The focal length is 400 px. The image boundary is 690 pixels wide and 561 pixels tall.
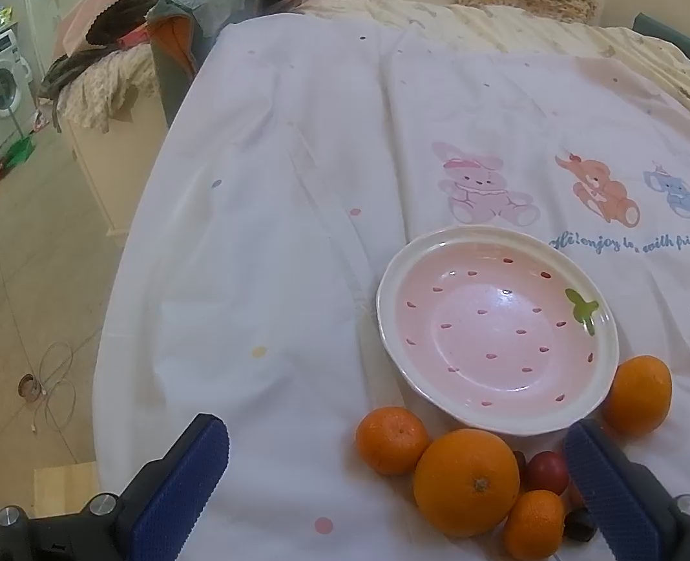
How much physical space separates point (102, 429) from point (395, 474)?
0.225 metres

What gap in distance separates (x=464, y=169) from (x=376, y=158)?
10.6 cm

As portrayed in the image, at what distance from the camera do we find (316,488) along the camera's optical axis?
211 mm

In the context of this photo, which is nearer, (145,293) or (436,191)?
(145,293)

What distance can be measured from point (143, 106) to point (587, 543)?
91.3cm

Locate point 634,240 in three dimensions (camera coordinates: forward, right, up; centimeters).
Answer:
(36.2, 32.4, 5.1)

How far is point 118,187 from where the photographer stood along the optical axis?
82.4cm

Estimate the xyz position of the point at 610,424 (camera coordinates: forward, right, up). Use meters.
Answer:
(0.232, 0.193, -0.105)

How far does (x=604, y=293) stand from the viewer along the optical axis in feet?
1.031

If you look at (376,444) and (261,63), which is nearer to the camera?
(376,444)

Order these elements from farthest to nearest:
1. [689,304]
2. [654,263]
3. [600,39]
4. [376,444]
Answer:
[600,39]
[654,263]
[689,304]
[376,444]

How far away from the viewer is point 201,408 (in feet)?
0.763

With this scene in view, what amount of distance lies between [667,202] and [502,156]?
0.246 m

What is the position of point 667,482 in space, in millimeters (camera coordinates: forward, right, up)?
(184, 223, -141)

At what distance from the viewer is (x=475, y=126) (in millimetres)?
513

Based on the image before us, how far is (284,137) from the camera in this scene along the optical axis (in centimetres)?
46.0

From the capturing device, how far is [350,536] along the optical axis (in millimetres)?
191

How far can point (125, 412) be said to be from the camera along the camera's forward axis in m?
0.255

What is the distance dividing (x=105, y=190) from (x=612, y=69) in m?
1.218

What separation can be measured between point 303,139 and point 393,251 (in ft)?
0.678

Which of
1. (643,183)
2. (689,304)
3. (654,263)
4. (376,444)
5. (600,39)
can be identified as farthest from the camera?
(600,39)

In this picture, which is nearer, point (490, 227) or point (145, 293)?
point (145, 293)

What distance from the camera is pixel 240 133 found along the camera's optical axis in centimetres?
42.4
